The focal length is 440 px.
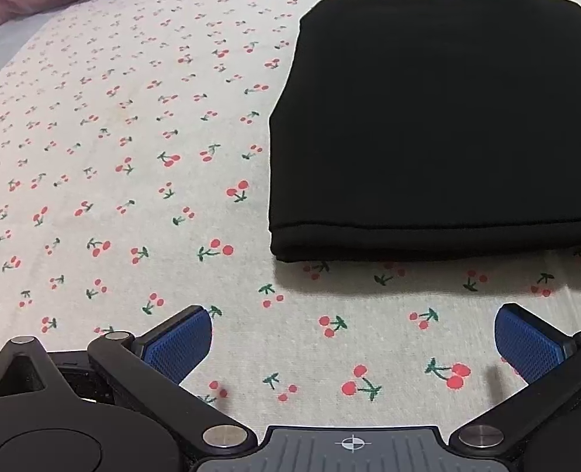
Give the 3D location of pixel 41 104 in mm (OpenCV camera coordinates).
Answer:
(-271, -132, 398)

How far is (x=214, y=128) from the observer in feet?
0.983

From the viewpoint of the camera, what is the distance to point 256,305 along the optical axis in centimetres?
20.3

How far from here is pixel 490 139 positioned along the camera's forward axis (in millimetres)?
198

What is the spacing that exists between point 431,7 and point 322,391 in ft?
0.990

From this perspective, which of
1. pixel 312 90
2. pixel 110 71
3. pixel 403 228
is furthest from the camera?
pixel 110 71

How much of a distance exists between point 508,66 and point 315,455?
26.2 cm

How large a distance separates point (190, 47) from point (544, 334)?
1.345ft

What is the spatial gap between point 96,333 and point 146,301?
3.3 centimetres

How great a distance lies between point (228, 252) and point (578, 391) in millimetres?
182

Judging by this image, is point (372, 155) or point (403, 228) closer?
point (403, 228)

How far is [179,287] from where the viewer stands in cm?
21.7

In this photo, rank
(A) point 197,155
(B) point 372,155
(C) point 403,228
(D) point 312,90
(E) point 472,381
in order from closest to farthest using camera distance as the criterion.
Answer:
1. (E) point 472,381
2. (C) point 403,228
3. (B) point 372,155
4. (D) point 312,90
5. (A) point 197,155

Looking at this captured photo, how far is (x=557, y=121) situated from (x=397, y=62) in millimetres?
105

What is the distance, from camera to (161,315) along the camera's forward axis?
0.685ft

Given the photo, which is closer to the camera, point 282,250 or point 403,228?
point 403,228

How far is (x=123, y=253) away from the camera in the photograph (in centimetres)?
24.0

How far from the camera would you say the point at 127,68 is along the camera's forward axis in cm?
40.1

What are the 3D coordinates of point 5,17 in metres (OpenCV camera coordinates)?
(-0.596, -0.415, 0.664)

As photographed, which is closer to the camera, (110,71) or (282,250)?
(282,250)

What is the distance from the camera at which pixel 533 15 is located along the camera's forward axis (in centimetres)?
28.0

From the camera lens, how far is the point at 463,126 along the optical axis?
0.207 metres

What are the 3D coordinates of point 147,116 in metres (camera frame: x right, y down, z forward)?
(-0.117, -0.093, 0.330)
